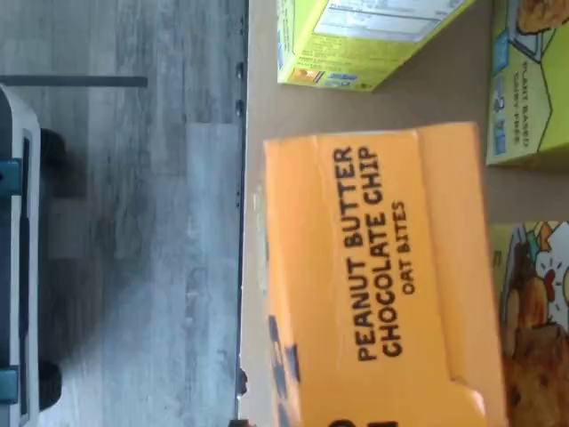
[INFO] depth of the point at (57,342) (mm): 945
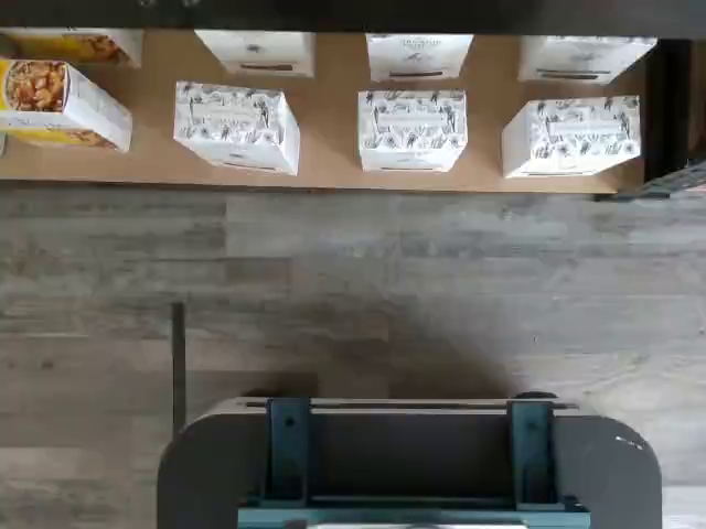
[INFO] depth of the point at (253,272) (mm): 1008
